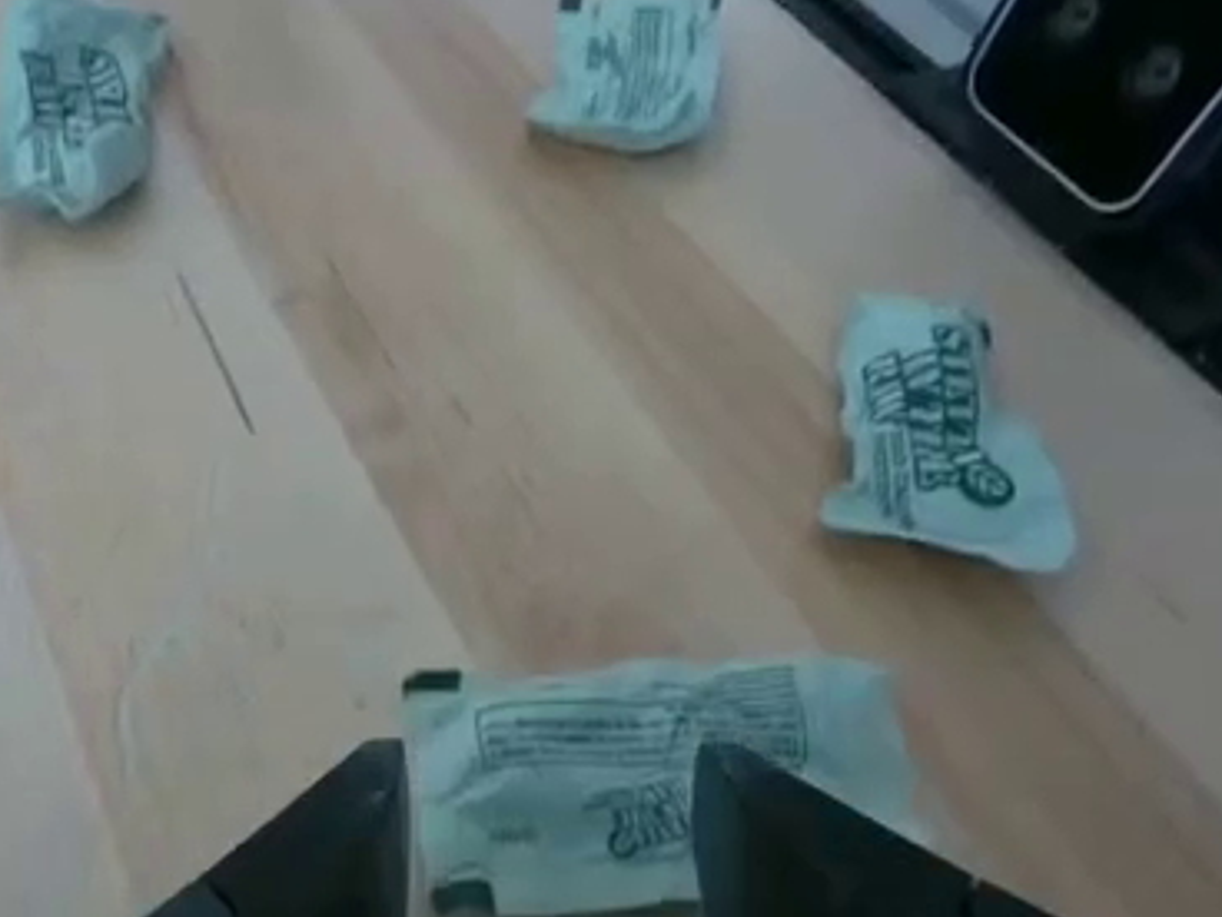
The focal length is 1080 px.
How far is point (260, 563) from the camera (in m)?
0.137
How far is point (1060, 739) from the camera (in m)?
0.136
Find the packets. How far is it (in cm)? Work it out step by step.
Position in the image: (642, 775)
Edges: (662, 658), (676, 904)
Size in pixels = √((676 - 662)² + (904 - 658)²) = 246 px
Actual size ≈ 2.9 cm
Distance = focal length · actual size / size in pixels = 1080 · 2.9 / 246 = 12.7 cm
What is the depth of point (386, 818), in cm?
8.8
